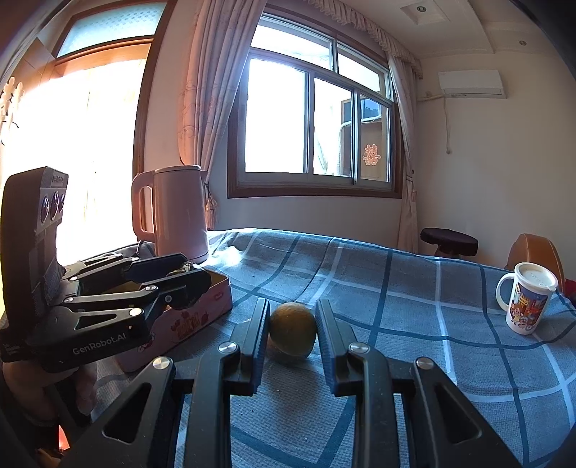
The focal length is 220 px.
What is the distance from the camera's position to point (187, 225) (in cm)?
45.8

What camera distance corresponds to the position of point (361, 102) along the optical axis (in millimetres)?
1671

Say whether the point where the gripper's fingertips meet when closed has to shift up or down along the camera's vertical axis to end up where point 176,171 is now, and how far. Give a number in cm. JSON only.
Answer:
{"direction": "up", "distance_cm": 20.1}

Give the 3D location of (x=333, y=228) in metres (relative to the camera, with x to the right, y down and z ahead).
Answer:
(0.338, -0.154, 1.723)

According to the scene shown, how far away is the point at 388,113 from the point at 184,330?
2.509 meters

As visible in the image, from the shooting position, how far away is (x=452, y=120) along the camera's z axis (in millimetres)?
1610

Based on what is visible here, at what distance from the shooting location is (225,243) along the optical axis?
547 millimetres

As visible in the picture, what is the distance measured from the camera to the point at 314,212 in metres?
1.578

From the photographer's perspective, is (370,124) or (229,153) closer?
(229,153)

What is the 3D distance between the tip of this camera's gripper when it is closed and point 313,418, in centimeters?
11.1

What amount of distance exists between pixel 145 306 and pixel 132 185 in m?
0.440

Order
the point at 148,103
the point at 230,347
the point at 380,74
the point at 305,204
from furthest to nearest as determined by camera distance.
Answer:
the point at 380,74 → the point at 305,204 → the point at 148,103 → the point at 230,347

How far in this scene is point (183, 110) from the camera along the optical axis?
2.891 feet

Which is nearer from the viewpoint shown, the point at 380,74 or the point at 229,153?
the point at 229,153

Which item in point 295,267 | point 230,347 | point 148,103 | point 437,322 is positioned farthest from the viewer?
point 148,103

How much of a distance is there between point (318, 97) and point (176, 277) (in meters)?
1.796

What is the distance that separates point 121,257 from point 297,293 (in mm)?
272

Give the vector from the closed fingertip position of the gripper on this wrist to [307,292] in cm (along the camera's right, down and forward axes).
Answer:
(2.8, 3.7, 23.2)

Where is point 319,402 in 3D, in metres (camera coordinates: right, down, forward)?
(0.026, 0.139, 0.162)

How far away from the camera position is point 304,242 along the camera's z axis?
483 millimetres

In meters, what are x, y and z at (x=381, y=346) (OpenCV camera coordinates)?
(0.111, 0.120, 0.234)

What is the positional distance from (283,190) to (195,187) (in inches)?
38.77

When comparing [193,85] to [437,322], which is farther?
[193,85]

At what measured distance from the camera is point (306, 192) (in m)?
1.498

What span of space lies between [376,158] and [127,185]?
2.117m

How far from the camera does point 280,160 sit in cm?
143.5

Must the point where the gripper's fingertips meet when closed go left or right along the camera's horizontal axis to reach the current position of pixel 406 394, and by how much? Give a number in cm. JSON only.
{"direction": "right", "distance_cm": 4.0}
